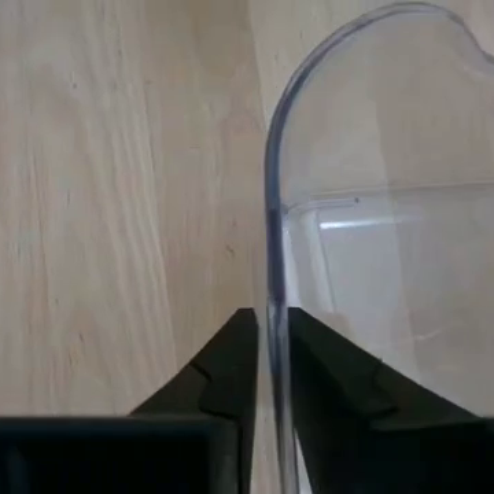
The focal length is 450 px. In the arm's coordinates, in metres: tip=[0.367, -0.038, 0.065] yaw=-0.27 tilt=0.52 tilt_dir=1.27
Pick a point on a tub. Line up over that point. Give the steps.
Tub: pixel (442, 206)
Where the gripper would land: (248, 325)
Error right in the picture ≈ 0.077 m
Error up in the picture ≈ 0.047 m
Picture right, in the arm's axes = (cos(yaw), sin(yaw)) = (cos(-0.27), sin(-0.27)) = (0.964, -0.267)
Picture up, in the arm's axes = (-sin(yaw), cos(yaw)) = (0.267, 0.964)
Move = error right × picture right + error up × picture up = 0.077 × (0.964, -0.267) + 0.047 × (0.267, 0.964) = (0.087, 0.025) m
New position = tip + move = (0.367, -0.038) + (0.087, 0.025) = (0.454, -0.013) m
Length of the move = √(0.087² + 0.025²) = 0.091 m
Already lined up (within 0.02 m)? 0.091 ≥ 0.02, so no
